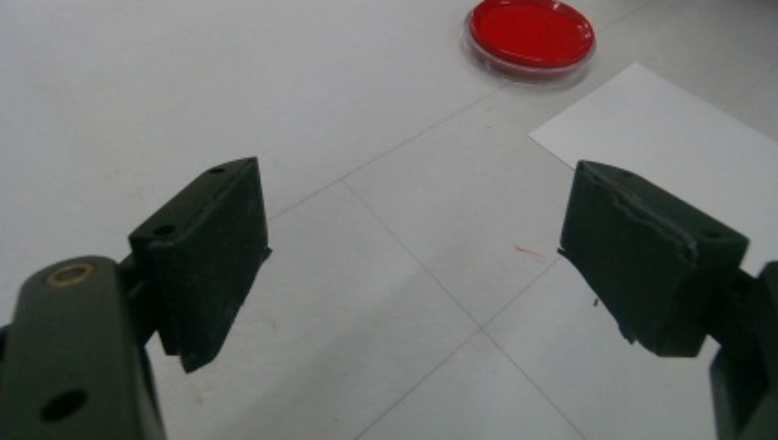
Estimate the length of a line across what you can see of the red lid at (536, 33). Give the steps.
Physical size ≈ 7.6 cm
Edge pixels: (472, 33), (593, 33)
Apparent size = 593 − 472 = 121 px
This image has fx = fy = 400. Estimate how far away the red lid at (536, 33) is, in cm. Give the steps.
Depth = focal length × physical size ÷ apparent size = 400 × 7.6 ÷ 121 = 25.1 cm
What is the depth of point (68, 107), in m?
0.208
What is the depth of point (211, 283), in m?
0.079
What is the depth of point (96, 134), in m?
0.198
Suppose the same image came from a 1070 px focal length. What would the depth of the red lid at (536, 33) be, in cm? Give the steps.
Depth = focal length × physical size ÷ apparent size = 1070 × 7.6 ÷ 121 = 67.2 cm
